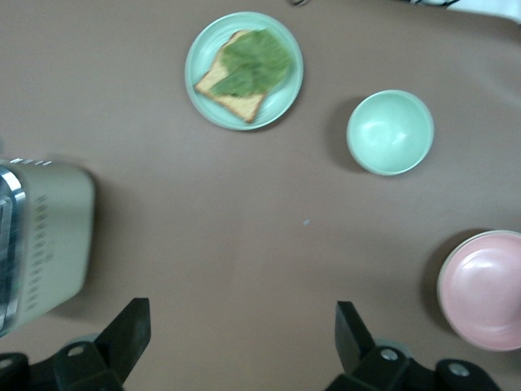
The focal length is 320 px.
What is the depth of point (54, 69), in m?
0.575
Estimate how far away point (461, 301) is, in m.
0.547
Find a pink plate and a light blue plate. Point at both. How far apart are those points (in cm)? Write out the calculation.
Pink plate: pixel (480, 276), depth ≈ 54.7 cm
Light blue plate: pixel (217, 32), depth ≈ 54.8 cm
Offset across the image ≈ 62.6 cm
Depth offset = 54.8 - 54.7 = 0.1 cm
Straight-line distance = √(offset across the image² + depth offset²) = √(62.6² + 0.1²) = 62.6 cm
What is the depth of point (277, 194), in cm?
57.3
